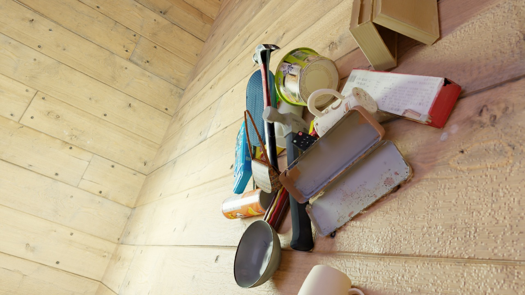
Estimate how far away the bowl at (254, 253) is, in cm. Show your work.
Endpoints: (257, 220), (257, 286)
Actual span ≈ 14.2 cm
Span in pixels = 286 - 220 = 66 px
Focal length ≈ 380 px
Distance = focal length × actual span / span in pixels = 380 × 14.2 / 66 = 81.8 cm
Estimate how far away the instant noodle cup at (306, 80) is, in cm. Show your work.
Endpoints: (274, 77), (339, 77)
Actual span ≈ 15.5 cm
Span in pixels = 339 - 274 = 65 px
Distance = focal length × actual span / span in pixels = 380 × 15.5 / 65 = 90.6 cm
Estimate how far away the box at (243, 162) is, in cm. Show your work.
Endpoints: (243, 121), (241, 193)
Actual span ≈ 21.1 cm
Span in pixels = √((243 - 241)² + (193 - 121)²) = 72 px
Distance = focal length × actual span / span in pixels = 380 × 21.1 / 72 = 111.4 cm
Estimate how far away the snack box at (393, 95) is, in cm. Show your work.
Endpoints: (348, 76), (453, 106)
Actual span ≈ 20.1 cm
Span in pixels = √((453 - 348)² + (106 - 76)²) = 109 px
Distance = focal length × actual span / span in pixels = 380 × 20.1 / 109 = 70.1 cm
